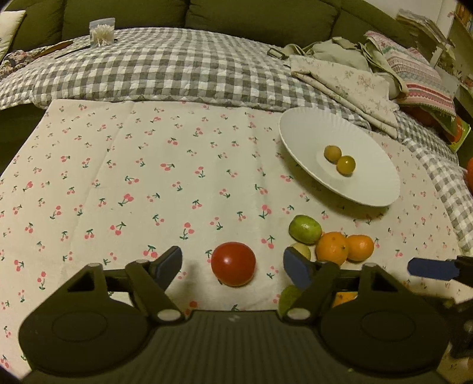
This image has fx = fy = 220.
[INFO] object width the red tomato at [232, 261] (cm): 3.6
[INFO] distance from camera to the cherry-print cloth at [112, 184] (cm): 22.7
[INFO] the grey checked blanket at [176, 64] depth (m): 0.337
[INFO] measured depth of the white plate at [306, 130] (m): 0.330
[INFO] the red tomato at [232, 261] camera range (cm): 16.6
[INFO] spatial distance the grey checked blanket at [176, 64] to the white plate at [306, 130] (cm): 25.8
